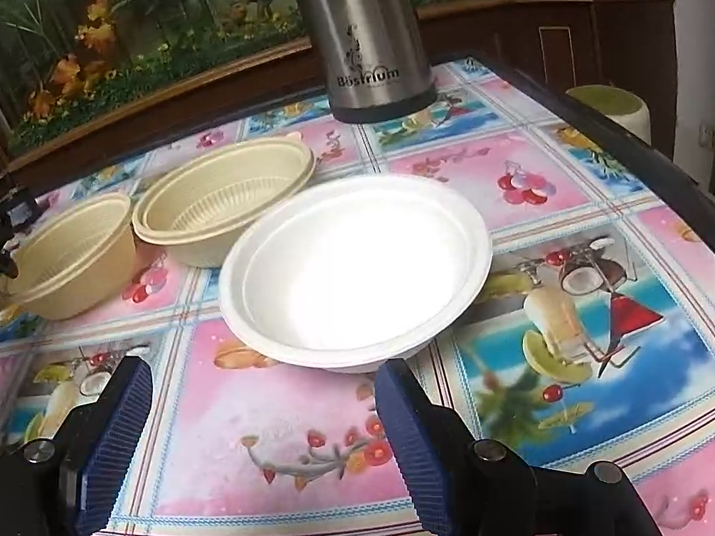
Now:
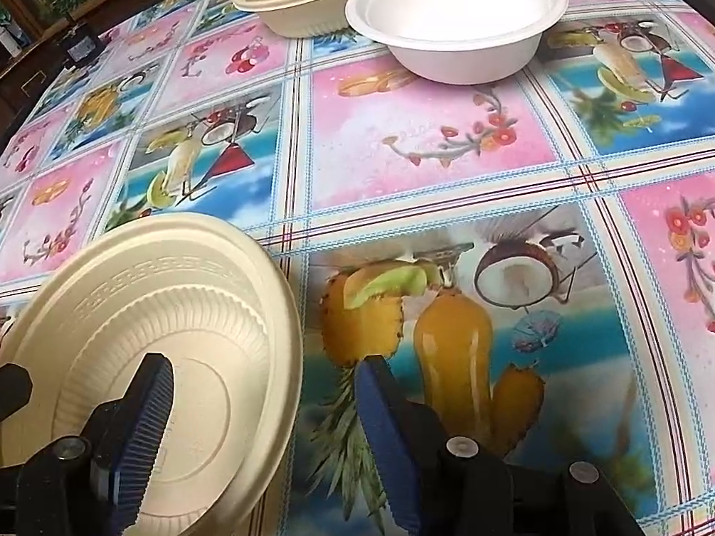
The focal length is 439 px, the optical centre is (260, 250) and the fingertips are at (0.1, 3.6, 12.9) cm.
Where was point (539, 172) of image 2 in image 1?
[407, 508]
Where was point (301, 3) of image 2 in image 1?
[190, 241]
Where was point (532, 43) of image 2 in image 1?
[433, 330]
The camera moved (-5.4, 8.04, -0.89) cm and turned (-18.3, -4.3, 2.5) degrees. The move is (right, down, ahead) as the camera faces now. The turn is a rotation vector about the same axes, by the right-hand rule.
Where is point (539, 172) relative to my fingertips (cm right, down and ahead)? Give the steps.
In image 1: (407, 508)
Lens distortion: too large to triangulate
Estimated depth: about 16.2 cm
Right of the camera: about 12.2 cm
Down from the camera: about -3.4 cm
Offset = (right, down, depth) - fingertips = (12.2, -3.4, 16.2) - (0.1, 3.6, 12.9) = (12.1, -7.0, 3.3) cm
If I closed now, would that point be between the fingertips? no
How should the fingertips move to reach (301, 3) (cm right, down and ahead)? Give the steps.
In image 1: (190, 241)
Lens distortion: too large to triangulate
Estimated depth: about 26.9 cm
Right of the camera: about 2.8 cm
Down from the camera: about -17.1 cm
Offset = (right, down, depth) - fingertips = (2.8, -17.1, 26.9) - (0.1, 3.6, 12.9) = (2.7, -20.7, 14.0) cm
If I closed now, would that point be between the fingertips? no
